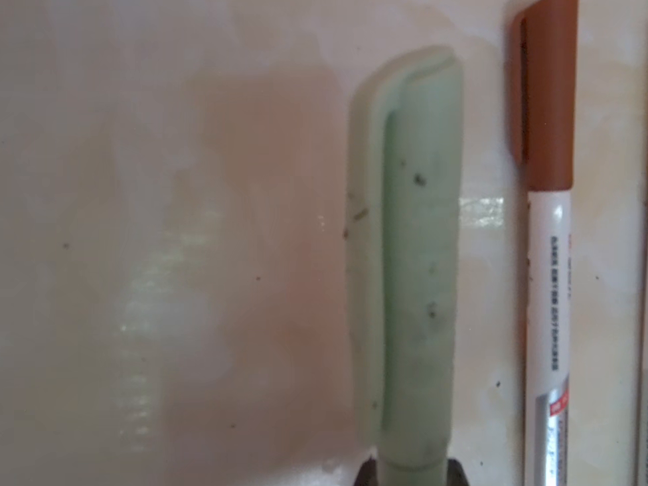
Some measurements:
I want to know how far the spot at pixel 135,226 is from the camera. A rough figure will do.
Roughly 10 centimetres from the viewpoint.
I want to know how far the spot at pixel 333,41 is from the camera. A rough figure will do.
Roughly 10 centimetres from the viewpoint.
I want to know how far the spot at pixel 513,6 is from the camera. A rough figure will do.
Roughly 10 centimetres from the viewpoint.
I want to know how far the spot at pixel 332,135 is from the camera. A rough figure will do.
Roughly 10 centimetres from the viewpoint.
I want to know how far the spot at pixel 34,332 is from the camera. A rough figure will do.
Roughly 10 centimetres from the viewpoint.
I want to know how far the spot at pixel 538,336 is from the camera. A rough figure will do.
Roughly 10 centimetres from the viewpoint.
